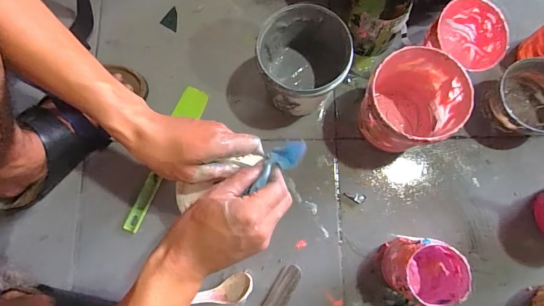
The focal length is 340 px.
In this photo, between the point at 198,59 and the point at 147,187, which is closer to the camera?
the point at 147,187

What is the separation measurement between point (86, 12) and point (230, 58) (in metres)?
0.234

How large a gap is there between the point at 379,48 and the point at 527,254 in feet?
1.241

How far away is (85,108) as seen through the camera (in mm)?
320

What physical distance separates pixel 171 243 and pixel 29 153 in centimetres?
26.7

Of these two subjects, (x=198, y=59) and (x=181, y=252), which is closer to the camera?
(x=181, y=252)

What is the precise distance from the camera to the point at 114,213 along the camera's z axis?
53.1cm

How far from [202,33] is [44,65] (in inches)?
12.80

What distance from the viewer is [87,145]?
0.524 meters

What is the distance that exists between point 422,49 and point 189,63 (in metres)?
0.364

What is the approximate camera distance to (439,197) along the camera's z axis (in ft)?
1.734

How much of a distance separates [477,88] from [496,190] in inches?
6.63

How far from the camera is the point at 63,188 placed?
53.0cm

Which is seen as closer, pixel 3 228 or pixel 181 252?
pixel 181 252

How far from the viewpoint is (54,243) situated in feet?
1.708

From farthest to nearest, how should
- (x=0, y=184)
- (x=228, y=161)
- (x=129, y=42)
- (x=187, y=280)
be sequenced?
(x=129, y=42), (x=0, y=184), (x=228, y=161), (x=187, y=280)

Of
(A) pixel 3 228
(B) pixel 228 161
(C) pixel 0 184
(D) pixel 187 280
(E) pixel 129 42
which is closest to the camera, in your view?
(D) pixel 187 280

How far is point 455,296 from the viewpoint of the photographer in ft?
1.362

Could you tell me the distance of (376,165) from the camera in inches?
21.30

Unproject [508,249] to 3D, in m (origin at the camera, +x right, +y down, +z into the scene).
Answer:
(0.349, 0.143, 0.504)

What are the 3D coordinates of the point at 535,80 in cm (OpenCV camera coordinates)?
(40.1, -11.1, 51.9)

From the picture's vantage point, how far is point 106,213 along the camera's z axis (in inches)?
20.90

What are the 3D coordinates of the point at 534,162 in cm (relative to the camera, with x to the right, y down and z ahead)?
(40.6, 1.5, 52.7)
